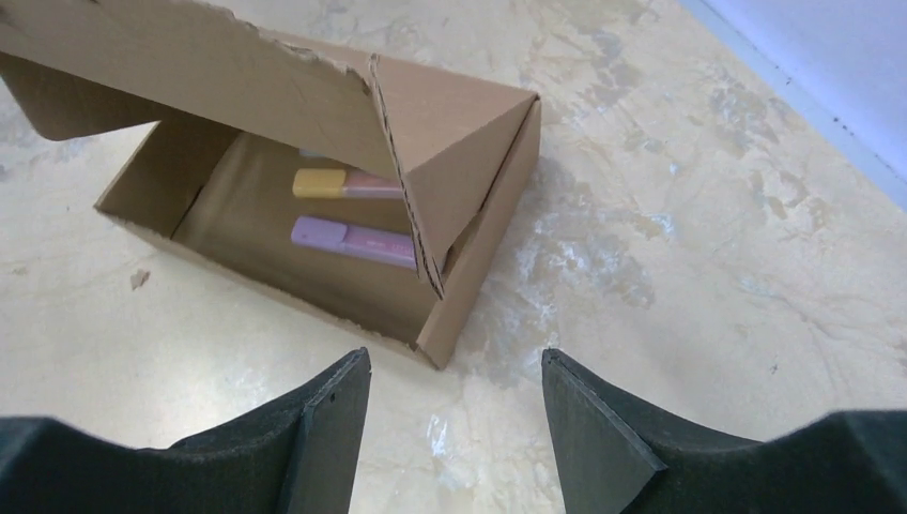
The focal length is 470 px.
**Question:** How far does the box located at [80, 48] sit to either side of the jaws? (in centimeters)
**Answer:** 15 centimetres to the left

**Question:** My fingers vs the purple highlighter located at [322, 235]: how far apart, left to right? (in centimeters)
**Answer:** 10 centimetres to the left

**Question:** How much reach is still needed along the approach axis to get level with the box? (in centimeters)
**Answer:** around 11 centimetres

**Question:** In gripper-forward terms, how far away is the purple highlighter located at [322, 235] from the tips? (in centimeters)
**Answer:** around 17 centimetres

